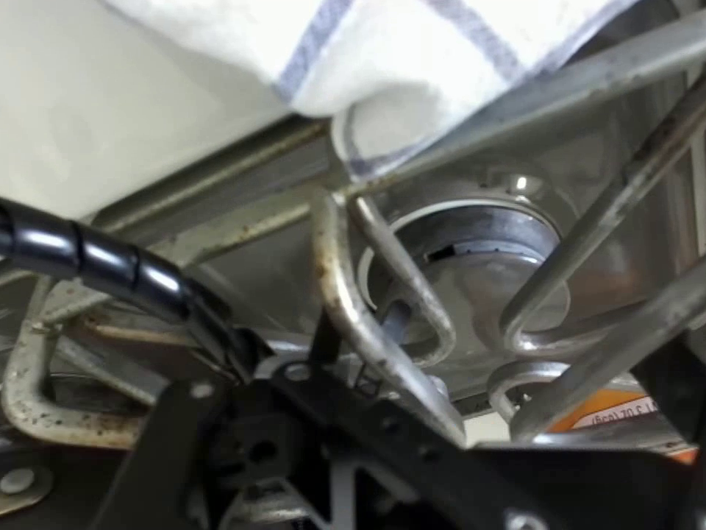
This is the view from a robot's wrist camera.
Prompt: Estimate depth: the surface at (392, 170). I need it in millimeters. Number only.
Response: 115

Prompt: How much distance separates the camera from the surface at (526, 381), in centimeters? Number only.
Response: 21.6

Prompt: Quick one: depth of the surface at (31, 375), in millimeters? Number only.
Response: 153

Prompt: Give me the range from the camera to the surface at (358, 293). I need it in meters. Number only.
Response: 0.115

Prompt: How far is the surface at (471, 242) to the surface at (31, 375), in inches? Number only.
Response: 5.6

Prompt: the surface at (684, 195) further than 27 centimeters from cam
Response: no

